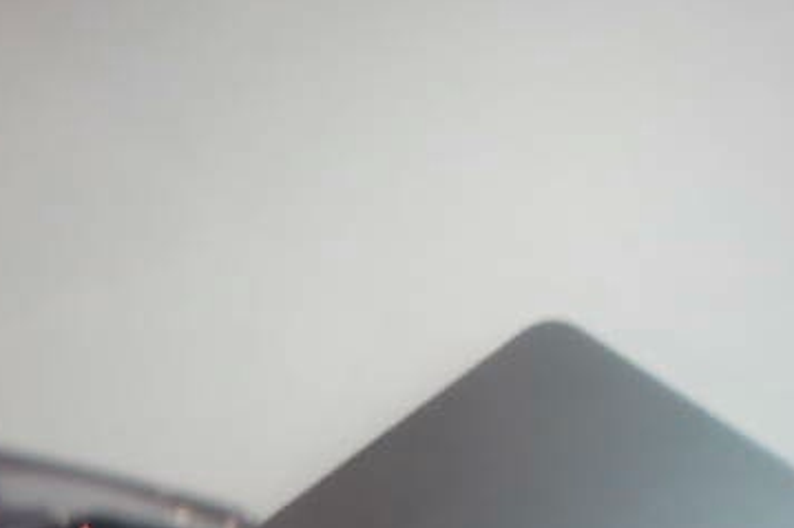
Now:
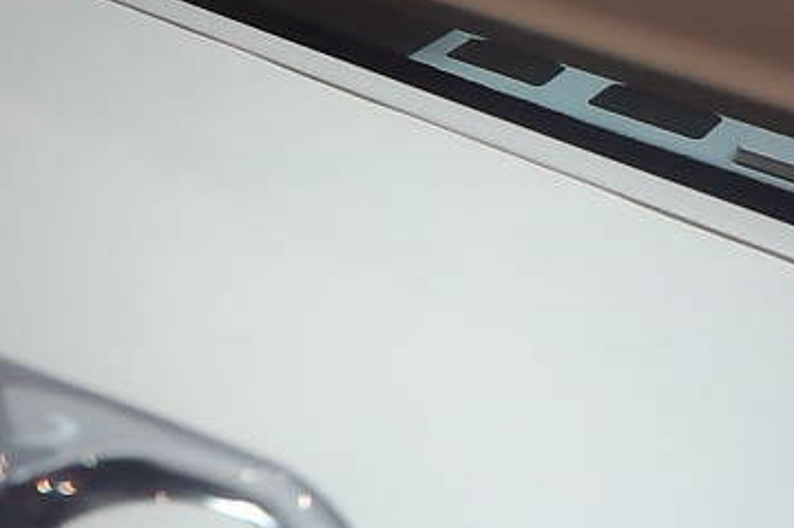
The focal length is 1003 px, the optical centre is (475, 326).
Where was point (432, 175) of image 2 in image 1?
out of view
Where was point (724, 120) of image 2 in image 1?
out of view
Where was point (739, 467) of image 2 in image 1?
out of view
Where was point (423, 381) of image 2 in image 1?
out of view
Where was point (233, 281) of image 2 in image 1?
out of view
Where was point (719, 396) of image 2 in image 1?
out of view
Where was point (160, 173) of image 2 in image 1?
out of view
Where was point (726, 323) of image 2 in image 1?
out of view
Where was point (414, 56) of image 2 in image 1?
out of view
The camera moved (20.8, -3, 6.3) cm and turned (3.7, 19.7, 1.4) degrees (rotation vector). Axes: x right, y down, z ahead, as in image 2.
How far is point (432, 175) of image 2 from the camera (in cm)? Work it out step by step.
Match in image 1: out of view, so can't triangulate
Depth ≈ 29.8 cm
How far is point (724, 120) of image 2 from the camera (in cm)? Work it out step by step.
Match in image 1: out of view, so can't triangulate
Depth ≈ 32.6 cm
